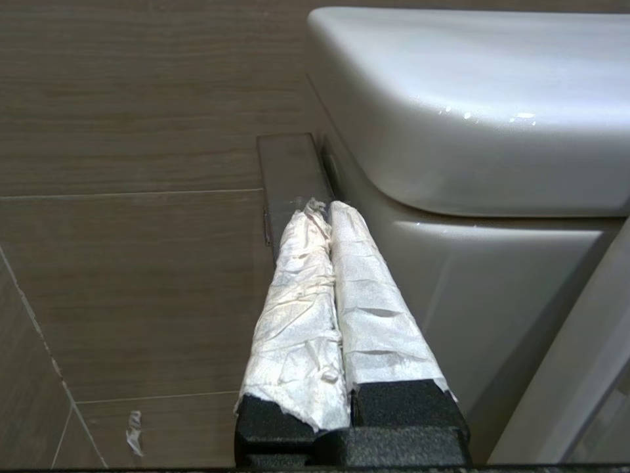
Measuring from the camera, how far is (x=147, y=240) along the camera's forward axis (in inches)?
16.48

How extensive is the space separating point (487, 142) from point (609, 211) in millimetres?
44

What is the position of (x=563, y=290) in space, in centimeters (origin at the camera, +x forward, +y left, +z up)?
(13.6, -7.7, -1.7)

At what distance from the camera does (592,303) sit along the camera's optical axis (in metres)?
0.127

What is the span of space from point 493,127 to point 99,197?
36.8cm

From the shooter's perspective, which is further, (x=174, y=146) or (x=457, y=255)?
(x=174, y=146)

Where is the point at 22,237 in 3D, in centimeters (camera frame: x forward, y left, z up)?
(39.3, 28.5, -0.1)

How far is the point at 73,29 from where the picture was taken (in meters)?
0.306

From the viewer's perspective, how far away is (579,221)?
4.98 inches

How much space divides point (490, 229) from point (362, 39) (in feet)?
0.314

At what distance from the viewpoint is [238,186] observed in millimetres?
403

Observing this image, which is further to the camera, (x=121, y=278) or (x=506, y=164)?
(x=121, y=278)

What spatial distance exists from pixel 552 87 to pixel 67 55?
0.333 meters

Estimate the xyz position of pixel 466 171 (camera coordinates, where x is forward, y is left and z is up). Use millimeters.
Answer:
(115, -40, 17)

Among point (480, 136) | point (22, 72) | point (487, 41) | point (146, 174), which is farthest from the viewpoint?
point (146, 174)

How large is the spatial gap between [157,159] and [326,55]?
0.240 metres

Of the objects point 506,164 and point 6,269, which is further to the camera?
point 6,269

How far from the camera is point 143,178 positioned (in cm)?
38.1

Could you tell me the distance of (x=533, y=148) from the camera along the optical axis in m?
0.112

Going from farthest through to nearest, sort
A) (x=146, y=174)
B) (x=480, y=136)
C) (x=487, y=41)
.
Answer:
(x=146, y=174), (x=487, y=41), (x=480, y=136)

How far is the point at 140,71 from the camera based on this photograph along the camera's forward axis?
1.087ft

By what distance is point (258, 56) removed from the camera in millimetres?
343

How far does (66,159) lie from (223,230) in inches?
6.14
